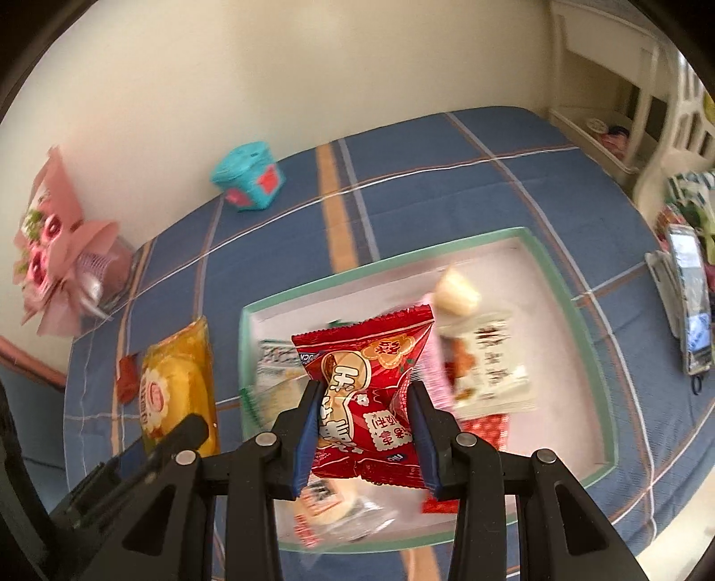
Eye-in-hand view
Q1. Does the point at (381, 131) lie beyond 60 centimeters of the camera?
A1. No.

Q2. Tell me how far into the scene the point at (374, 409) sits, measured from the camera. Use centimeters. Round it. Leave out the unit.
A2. 10

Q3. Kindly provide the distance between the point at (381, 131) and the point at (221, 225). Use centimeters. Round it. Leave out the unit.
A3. 30

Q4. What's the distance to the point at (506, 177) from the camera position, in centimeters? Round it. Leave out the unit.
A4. 28

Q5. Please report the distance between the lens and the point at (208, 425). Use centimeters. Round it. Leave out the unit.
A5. 14

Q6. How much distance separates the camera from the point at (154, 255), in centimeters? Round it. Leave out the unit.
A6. 42

